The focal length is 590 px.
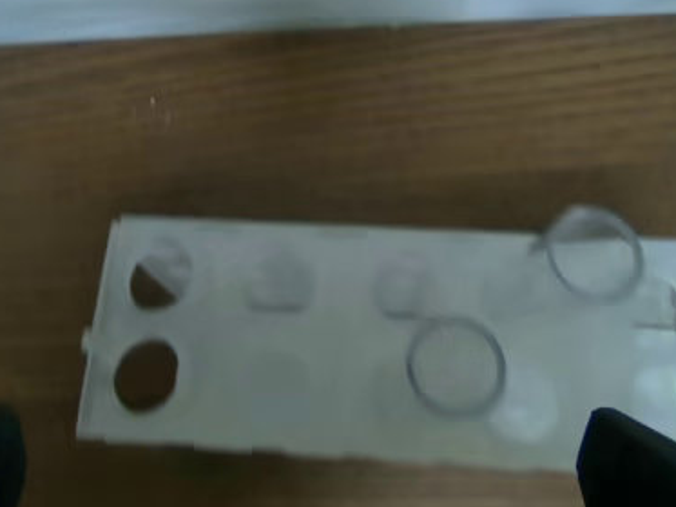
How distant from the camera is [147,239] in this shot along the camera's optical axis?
0.500 feet

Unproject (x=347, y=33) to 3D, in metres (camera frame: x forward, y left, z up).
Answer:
(0.279, -0.004, 0.106)

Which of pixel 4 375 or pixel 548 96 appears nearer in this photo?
pixel 4 375

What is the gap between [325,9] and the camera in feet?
0.887

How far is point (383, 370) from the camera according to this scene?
0.146 m

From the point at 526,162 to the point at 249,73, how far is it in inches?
5.22

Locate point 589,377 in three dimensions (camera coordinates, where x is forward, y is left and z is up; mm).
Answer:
(145, -60, -29)

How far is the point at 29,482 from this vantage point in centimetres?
21.7

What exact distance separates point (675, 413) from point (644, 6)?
21.3cm

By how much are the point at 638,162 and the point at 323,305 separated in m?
0.180

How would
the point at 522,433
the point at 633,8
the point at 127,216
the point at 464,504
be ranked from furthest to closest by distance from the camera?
the point at 633,8 → the point at 127,216 → the point at 464,504 → the point at 522,433

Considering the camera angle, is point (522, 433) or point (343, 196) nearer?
point (522, 433)

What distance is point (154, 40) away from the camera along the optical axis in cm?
28.0

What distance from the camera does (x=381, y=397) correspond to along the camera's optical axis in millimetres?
144

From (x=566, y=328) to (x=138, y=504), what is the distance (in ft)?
0.537

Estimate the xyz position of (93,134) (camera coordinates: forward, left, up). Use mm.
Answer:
(263, 114, 55)

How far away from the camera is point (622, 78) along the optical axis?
0.272 metres

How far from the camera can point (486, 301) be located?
14.9 cm

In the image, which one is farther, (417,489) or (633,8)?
(633,8)

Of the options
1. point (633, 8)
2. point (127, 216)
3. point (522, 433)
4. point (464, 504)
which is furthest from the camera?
point (633, 8)

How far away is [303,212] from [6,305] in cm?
13.1

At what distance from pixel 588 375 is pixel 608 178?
0.139m

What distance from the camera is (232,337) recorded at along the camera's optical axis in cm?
14.7
